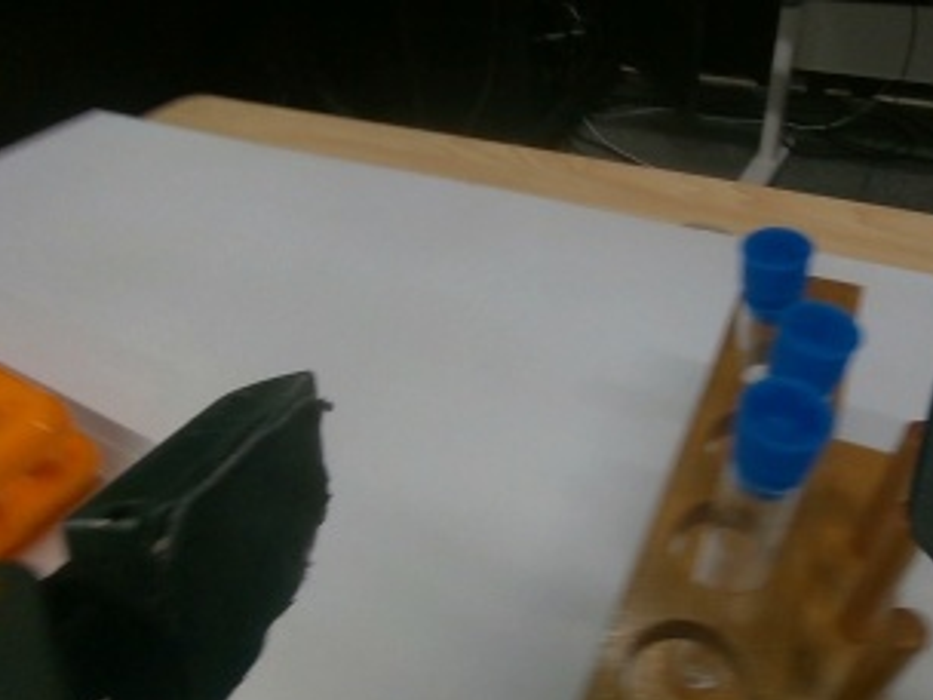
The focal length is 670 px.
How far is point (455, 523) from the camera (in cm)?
25.3
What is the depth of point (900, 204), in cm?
154.2
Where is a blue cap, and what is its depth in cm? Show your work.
Pixel: (781, 422)
Edges: (774, 499), (789, 380)
Size in pixels = √((789 − 774)² + (499 − 380)²) = 120 px
Physical size ≈ 2.1 cm
Distance from the camera = focal length × physical size ÷ size in pixels = 670 × 2.1 ÷ 120 = 11.7 cm
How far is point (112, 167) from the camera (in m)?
0.510
